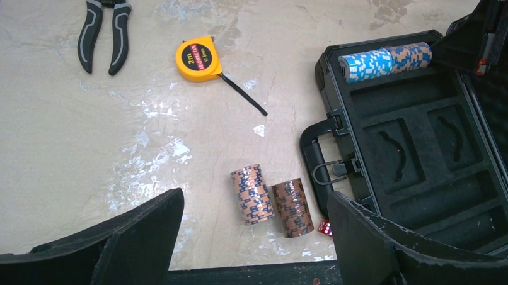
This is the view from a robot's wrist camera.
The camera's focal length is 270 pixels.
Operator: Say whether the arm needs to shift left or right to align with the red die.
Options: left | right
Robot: right
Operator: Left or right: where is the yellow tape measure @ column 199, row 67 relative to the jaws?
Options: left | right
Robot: left
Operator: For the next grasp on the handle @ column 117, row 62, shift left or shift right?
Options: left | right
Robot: left
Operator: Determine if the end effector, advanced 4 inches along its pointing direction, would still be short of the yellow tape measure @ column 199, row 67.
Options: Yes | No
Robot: Yes
